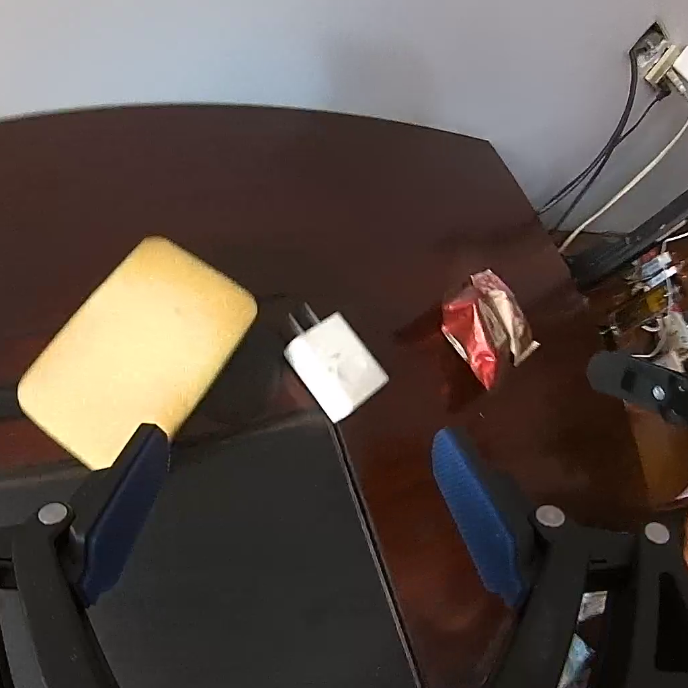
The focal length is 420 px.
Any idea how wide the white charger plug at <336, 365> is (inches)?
1.6 inches

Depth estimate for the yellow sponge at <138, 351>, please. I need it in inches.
7.0 inches

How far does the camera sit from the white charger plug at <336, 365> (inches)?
8.9 inches

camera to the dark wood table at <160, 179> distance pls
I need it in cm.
26.9 centimetres

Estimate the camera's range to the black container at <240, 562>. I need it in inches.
7.2 inches

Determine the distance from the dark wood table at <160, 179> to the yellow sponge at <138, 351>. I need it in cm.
14.7 centimetres

